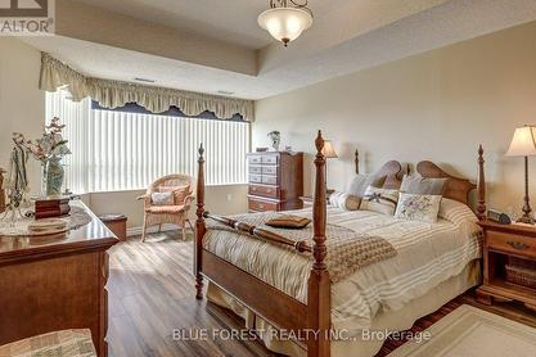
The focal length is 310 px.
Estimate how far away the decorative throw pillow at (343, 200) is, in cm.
358.8
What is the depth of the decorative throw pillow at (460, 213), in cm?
302.9
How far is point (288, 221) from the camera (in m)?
2.506
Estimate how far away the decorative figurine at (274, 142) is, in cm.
570.7
